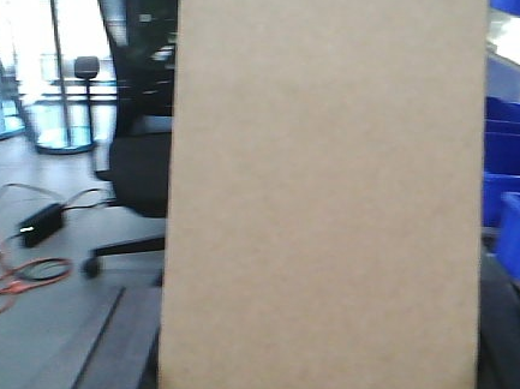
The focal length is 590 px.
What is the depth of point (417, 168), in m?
0.088
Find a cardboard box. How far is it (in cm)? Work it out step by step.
Pixel: (327, 132)
Opposite edges: (171, 174), (480, 185)
Size in the image = √((480 − 171)² + (185 − 174)²) = 309 px
Real size ≈ 4.6 cm
Depth = focal length × real size / size in the image = 590 × 4.6 / 309 = 8.8 cm
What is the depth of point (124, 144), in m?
1.669
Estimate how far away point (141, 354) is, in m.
0.084
